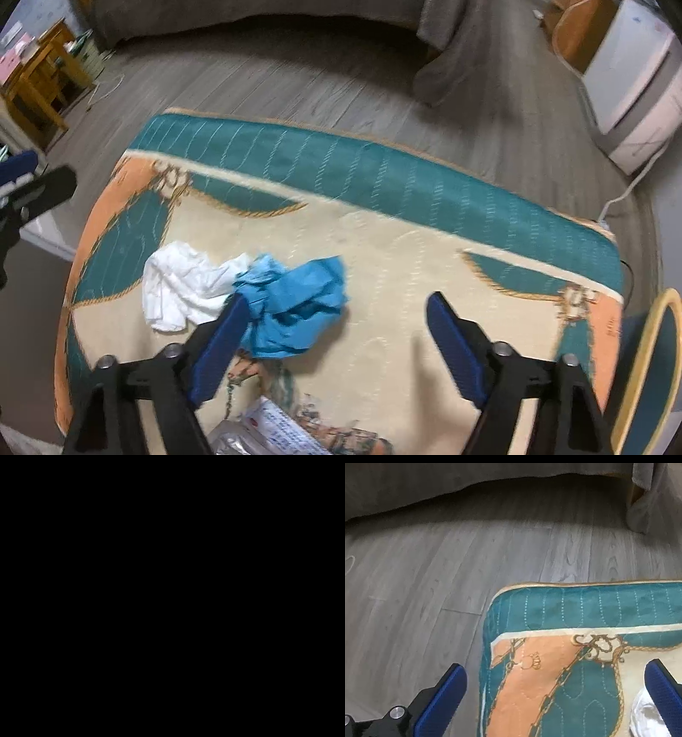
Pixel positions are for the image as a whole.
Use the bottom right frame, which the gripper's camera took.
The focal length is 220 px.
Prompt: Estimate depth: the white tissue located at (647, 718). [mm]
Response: 145 mm, roughly.

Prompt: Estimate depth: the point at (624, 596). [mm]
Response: 207 mm, roughly.

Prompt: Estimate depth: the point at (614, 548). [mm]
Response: 545 mm, roughly.

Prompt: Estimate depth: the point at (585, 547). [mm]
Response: 565 mm, roughly.

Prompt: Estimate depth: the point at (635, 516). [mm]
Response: 539 mm, roughly.

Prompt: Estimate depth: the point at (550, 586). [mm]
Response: 250 mm, roughly.

